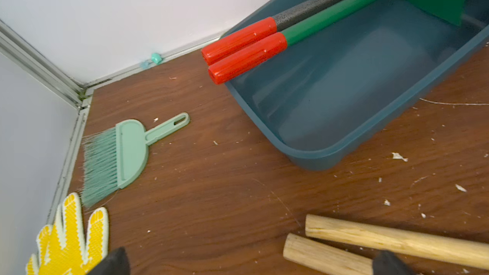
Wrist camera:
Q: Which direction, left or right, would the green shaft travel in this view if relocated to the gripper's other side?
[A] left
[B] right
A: A
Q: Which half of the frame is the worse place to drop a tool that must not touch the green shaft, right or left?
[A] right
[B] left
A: A
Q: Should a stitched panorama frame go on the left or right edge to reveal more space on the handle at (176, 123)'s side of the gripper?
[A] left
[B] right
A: A
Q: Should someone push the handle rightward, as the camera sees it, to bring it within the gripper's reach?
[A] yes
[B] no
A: A
